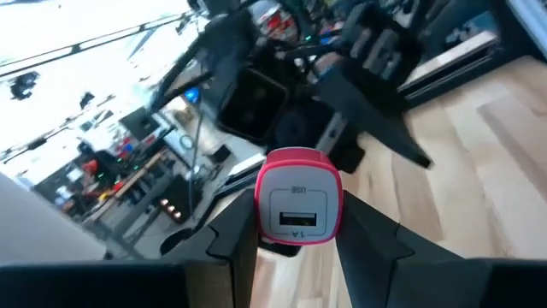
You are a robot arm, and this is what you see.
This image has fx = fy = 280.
<question>Specify the displacement of the fingertips to the pink-and-white adapter at pixel (x=298, y=201), resolved along the gripper's left-right, up-down and forward-back axes. (in m) A rough figure will do.</question>
<answer>0.00 m to the left / 0.01 m up / 0.02 m back</answer>
